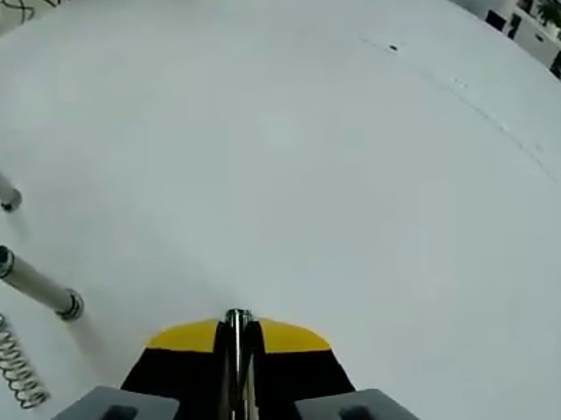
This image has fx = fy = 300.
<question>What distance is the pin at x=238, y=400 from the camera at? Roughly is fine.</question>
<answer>About 4 inches.</answer>
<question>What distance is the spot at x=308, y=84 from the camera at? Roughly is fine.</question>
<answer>About 9 inches.</answer>
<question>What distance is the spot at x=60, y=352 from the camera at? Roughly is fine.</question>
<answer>About 4 inches.</answer>
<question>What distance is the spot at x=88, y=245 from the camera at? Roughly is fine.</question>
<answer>About 5 inches.</answer>
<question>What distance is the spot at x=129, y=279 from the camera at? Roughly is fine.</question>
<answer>About 5 inches.</answer>
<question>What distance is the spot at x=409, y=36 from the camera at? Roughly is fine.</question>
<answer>About 14 inches.</answer>
